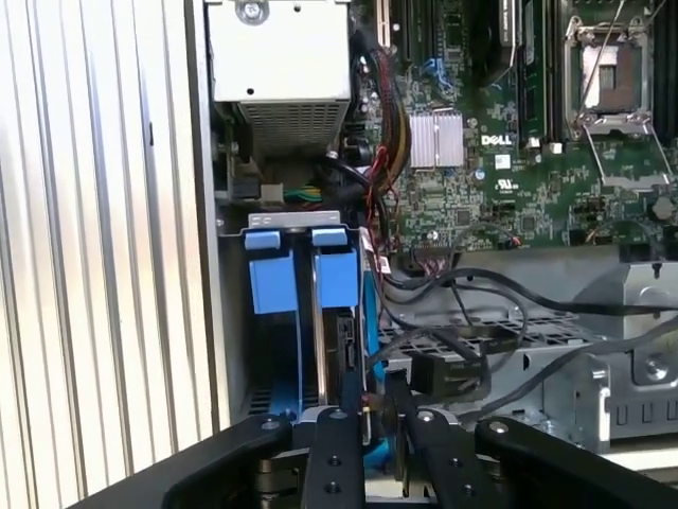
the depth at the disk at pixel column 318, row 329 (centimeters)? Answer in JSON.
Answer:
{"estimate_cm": 21.4}
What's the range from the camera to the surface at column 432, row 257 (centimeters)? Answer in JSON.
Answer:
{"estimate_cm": 34.7}
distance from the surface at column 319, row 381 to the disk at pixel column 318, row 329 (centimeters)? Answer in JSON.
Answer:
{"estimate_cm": 2.7}
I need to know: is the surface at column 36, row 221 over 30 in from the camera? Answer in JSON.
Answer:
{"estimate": false}
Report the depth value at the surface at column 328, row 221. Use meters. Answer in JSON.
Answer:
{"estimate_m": 0.204}
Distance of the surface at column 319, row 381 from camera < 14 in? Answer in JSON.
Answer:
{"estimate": true}
